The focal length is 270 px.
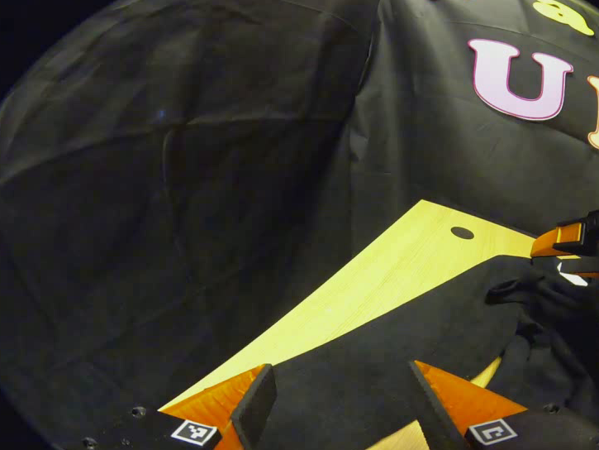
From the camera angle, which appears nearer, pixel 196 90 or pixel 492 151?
pixel 196 90

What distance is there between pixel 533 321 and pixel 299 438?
0.955ft

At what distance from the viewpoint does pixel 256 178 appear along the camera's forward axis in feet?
1.74

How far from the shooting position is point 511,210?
21.71 inches

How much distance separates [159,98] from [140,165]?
0.12 meters

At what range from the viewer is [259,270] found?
0.61 meters

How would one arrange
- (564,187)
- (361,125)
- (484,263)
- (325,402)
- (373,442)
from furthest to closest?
(361,125) → (564,187) → (484,263) → (325,402) → (373,442)

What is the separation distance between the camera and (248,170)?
1.656 feet

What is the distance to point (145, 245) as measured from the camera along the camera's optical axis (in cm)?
37.4

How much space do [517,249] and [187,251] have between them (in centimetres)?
64.1

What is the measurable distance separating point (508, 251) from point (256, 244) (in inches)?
20.98

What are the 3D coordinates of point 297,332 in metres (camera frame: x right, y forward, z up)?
(-0.006, 0.248, -0.124)

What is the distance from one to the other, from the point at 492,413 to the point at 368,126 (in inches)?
33.83

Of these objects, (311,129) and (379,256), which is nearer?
(379,256)

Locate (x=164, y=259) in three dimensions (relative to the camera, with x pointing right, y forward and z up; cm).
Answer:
(-23.6, 40.8, -5.9)

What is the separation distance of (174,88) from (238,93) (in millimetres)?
131

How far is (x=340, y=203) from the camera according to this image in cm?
84.5

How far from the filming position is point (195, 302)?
47.5 centimetres

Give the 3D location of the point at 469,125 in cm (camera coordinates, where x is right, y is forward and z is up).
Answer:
(45.9, 57.9, 34.2)

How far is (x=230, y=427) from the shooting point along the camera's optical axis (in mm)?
69

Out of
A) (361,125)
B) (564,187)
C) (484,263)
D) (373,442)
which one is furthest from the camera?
(361,125)

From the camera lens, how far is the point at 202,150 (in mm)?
413

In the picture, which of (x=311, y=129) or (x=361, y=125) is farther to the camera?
(x=361, y=125)
